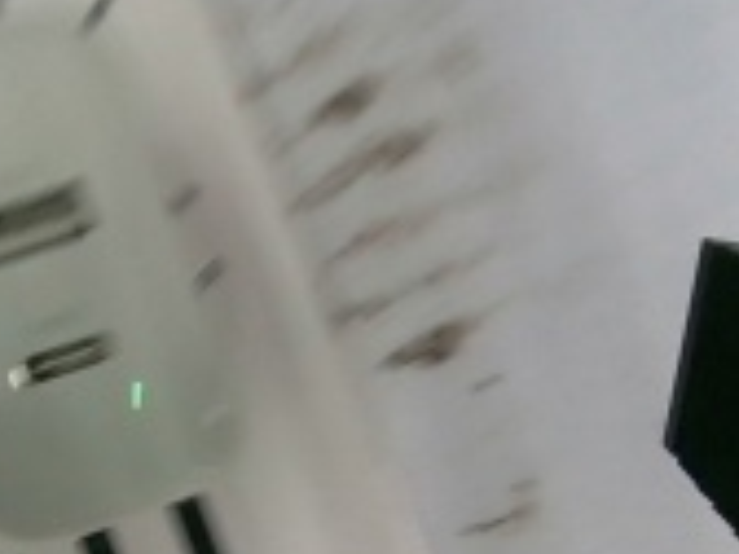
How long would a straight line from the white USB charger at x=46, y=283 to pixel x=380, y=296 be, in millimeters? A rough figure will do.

63mm

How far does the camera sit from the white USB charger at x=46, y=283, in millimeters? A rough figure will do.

130mm

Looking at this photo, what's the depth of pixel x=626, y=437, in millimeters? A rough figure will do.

183mm

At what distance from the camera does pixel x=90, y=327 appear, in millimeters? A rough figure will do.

132mm

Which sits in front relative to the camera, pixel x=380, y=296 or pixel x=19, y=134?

Pixel x=19, y=134

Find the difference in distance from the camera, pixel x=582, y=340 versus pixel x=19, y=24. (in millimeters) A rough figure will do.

51mm

